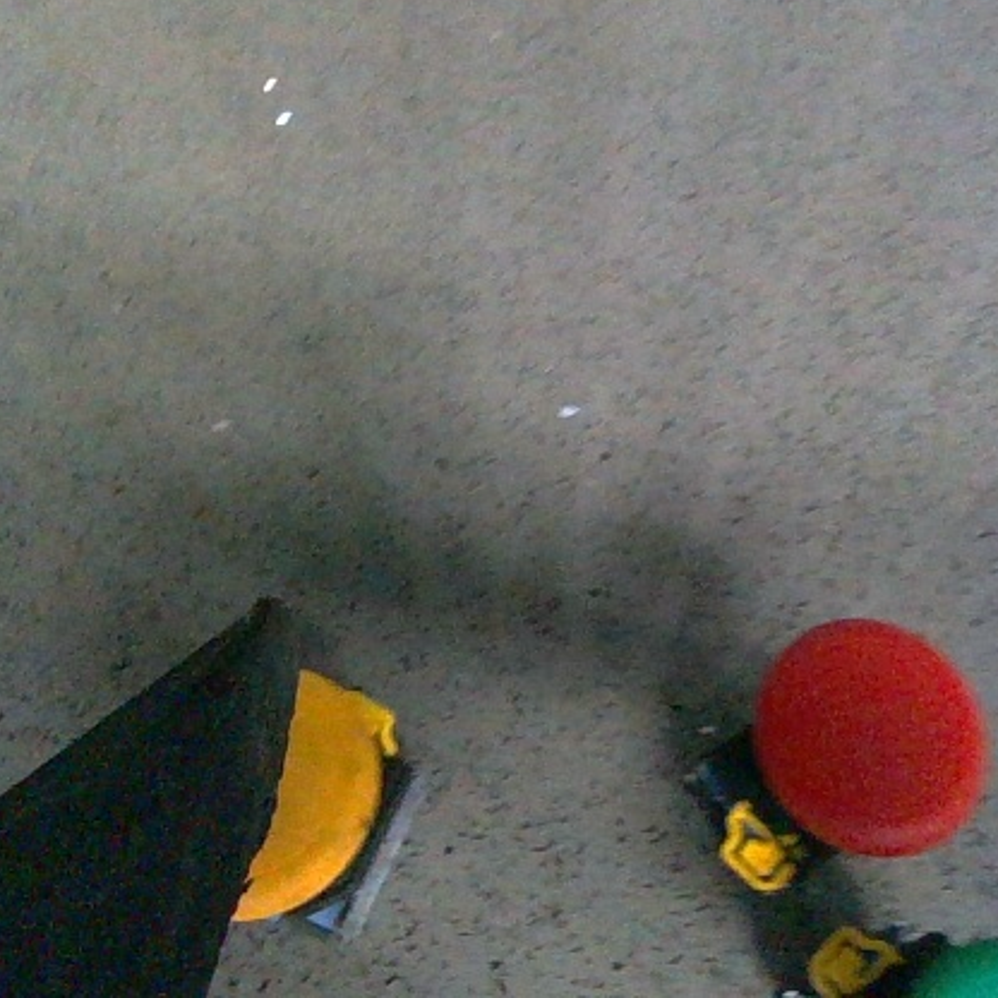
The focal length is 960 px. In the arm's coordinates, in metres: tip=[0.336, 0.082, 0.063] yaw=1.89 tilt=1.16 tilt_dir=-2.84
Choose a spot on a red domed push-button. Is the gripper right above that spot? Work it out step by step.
Red domed push-button: at (867, 728)
Where the gripper would land: (588, 898)
Error right in the picture ≈ 0.040 m
Error up in the picture ≈ 0.012 m
Picture right, in the arm's axes = (cos(yaw), sin(yaw)) = (cos(1.89), sin(1.89)) = (-0.314, 0.949)
Picture up, in the arm's axes = (-sin(yaw), cos(yaw)) = (-0.949, -0.314)
Move = error right * picture right + error up * picture up = 0.040 * (-0.314, 0.949) + 0.012 * (-0.949, -0.314) = (-0.024, 0.034) m
Goal = tip + move = (0.336, 0.082) + (-0.024, 0.034) = (0.312, 0.116) m
Distance to move = sqrt((-0.024)^2 + 0.034^2) = 0.042 m
Lined up (within 0.02 m)? 0.042 >= 0.02, so no
